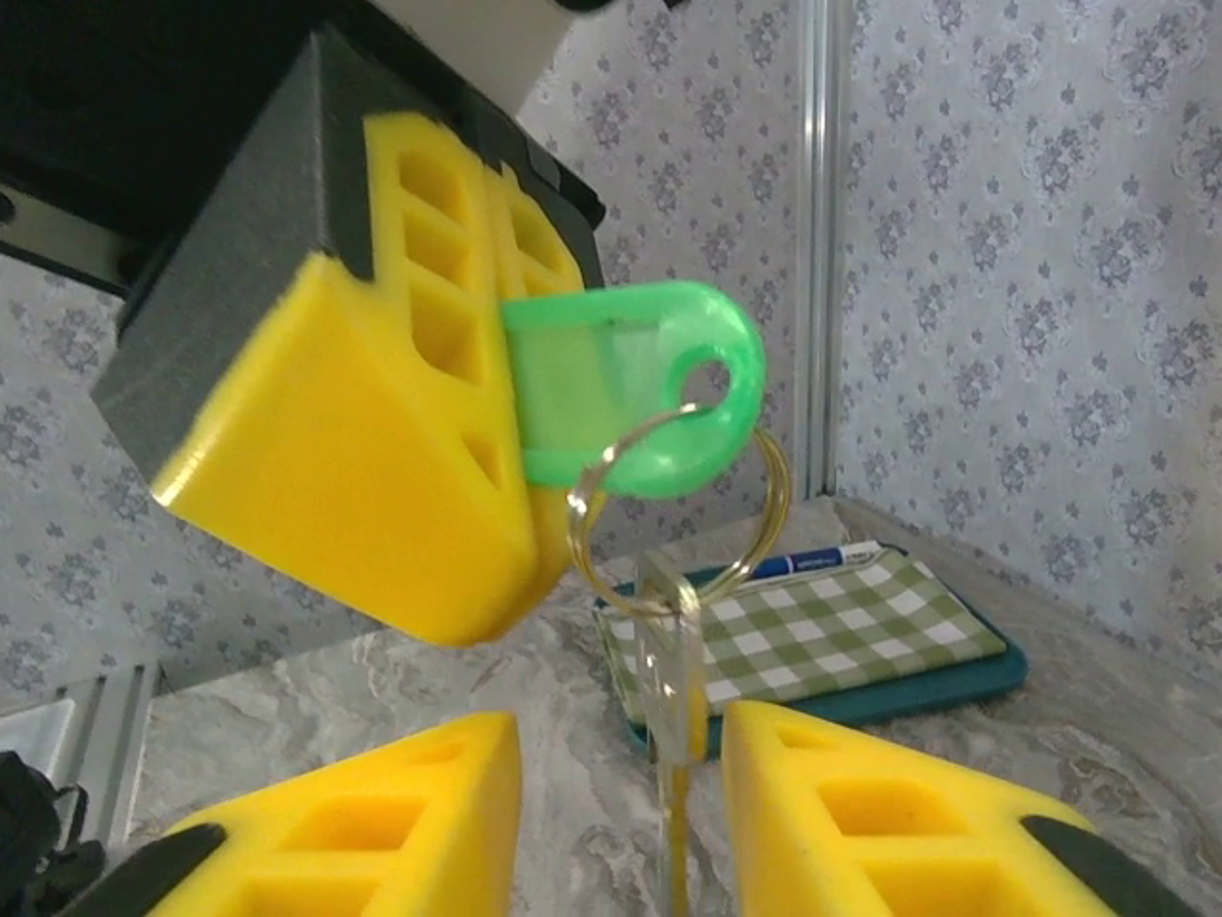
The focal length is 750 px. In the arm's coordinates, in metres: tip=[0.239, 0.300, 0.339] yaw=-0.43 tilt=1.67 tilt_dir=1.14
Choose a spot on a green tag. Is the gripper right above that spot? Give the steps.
Green tag: pixel (621, 392)
Where the gripper would land: (621, 741)
Error right in the image ≈ 0.003 m
Error up in the image ≈ -0.001 m
Image right, in the arm's axes = (cos(yaw), sin(yaw)) = (cos(-0.43), sin(-0.43)) = (0.909, -0.417)
Image up, in the arm's axes = (-sin(yaw), cos(yaw)) = (0.417, 0.909)
Move = error right * image right + error up * image up = 0.003 * (0.909, -0.417) + (-0.001) * (0.417, 0.909) = (0.002, -0.002) m
Target = tip + move = (0.239, 0.300) + (0.002, -0.002) = (0.241, 0.298) m
Distance to move = sqrt(0.002^2 + (-0.002)^2) = 0.003 m
Lined up (within 0.02 m)? 0.003 < 0.02, so yes
